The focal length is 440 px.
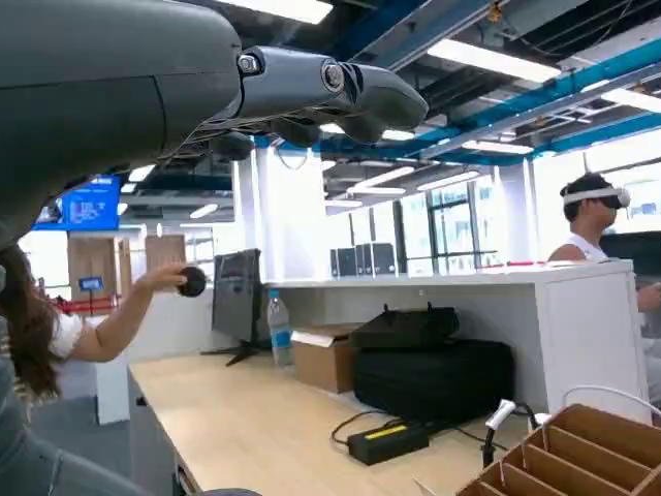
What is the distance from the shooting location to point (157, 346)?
1.669 metres

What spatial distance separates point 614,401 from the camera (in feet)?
1.938

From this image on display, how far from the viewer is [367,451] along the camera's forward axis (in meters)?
0.606

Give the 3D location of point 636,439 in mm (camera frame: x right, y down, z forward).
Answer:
(225, 141, 332)

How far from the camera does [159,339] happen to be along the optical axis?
1.673 meters

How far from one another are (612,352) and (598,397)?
0.063m

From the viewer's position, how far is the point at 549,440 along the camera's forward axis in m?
0.378

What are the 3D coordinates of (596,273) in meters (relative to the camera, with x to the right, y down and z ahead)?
(0.352, 0.034, 0.598)

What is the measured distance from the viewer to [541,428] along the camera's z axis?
15.15 inches

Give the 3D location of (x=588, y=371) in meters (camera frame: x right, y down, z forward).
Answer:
(0.330, 0.159, 0.577)

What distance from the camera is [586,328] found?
581 millimetres

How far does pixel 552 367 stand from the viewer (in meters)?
0.554

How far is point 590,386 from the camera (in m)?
0.567
